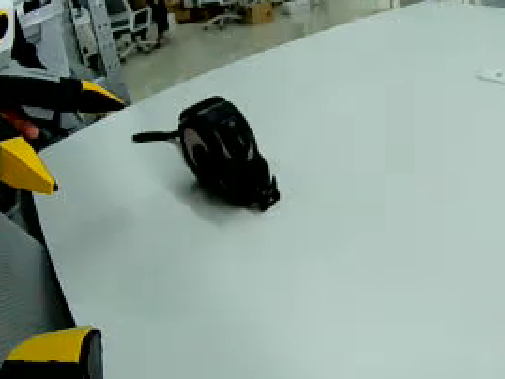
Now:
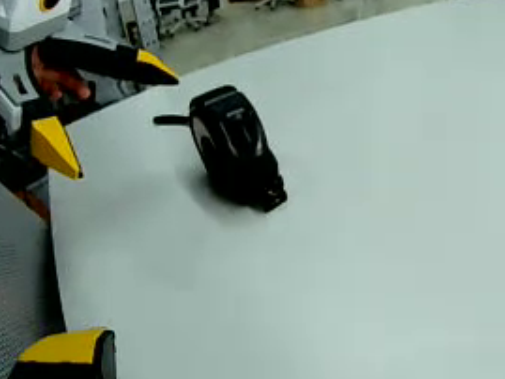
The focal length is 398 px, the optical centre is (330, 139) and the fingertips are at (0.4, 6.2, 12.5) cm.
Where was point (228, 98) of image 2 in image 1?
[218, 108]
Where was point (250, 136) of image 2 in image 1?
[244, 140]
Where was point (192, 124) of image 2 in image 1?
[182, 135]
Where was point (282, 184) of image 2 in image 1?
[275, 184]
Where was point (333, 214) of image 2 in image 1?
[325, 210]
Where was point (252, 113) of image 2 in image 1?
[242, 120]
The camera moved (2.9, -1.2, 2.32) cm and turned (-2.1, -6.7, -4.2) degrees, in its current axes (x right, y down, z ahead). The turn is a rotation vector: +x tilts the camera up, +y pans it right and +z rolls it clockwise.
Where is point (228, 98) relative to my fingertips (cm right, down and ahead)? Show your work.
Same point in image 1: (218, 108)
Lens distortion: small
Without the rotation = (218, 108) rotated by (2.1, 6.7, 4.2) degrees = (269, 88)
Shift in x = 269 - 228 = 41 px
Pixels from centre = 269 - 330 = -61 px
Depth = (focal length × move right - pixels from centre × move ahead) / shift = (398 × 2.9 - (-61) × 2.32) / 41 = (1154.2 - (-141.52)) / 41 = 1295.72 / 41 = 31.6 cm
Right of the camera ≈ -8.3 cm
Down from the camera ≈ -3.3 cm
Offset = (right, down, depth) - fingertips = (-8.3, -3.3, 31.6) - (0.4, 6.2, 12.5) = (-8.7, -9.5, 19.1) cm
Between the fingers? no
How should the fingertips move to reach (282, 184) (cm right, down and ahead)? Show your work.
Same point in image 1: (275, 184)
Lens distortion: small
Without the rotation = (275, 184) rotated by (2.1, 6.7, 4.2) degrees = (319, 167)
Shift in x = 319 - 282 = 37 px
Pixels from centre = 319 - 330 = -11 px
Depth = (focal length × move right - pixels from centre × move ahead) / shift = (398 × 2.9 - (-11) × 2.32) / 37 = (1154.2 - (-25.52)) / 37 = 1179.72 / 37 = 31.9 cm
Right of the camera = (x - centre x) × depth / focal length = (282 - 330) × 31.9 / 398 = -3.8 cm
Down from the camera = (y - centre y) × depth / focal length = (184 - 139) × 31.9 / 398 = 3.6 cm
Offset = (right, down, depth) - fingertips = (-3.8, 3.6, 31.9) - (0.4, 6.2, 12.5) = (-4.2, -2.6, 19.4) cm
Between the fingers? no
